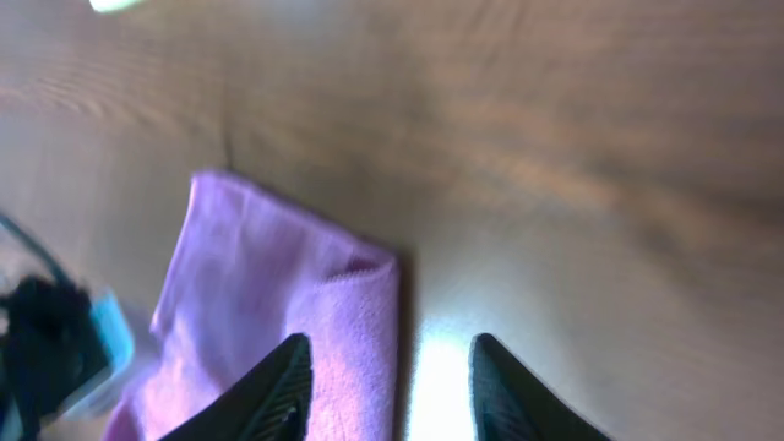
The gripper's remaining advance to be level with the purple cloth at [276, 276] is 14.8 cm.
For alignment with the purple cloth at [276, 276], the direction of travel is left.
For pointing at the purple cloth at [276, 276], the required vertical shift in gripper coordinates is down.
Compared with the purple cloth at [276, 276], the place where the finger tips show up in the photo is lower.
